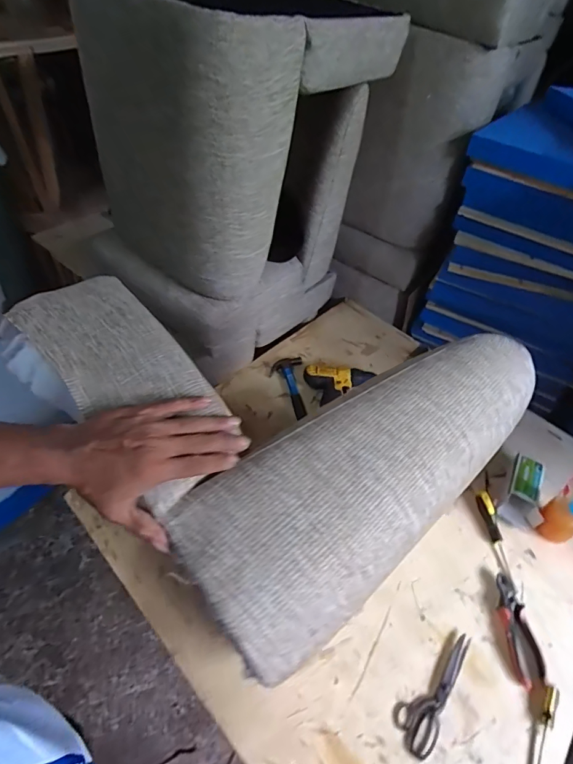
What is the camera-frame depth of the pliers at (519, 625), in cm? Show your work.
Opposite edges: (498, 572), (534, 682)
Actual span across the view ≈ 21.8 cm
Span in the image = sqrt((534 - 498)^2 + (682 - 572)^2) = 116 px
Focal length ≈ 400 px
Distance = focal length * actual span / span in the image = 400 * 21.8 / 116 = 75.2 cm
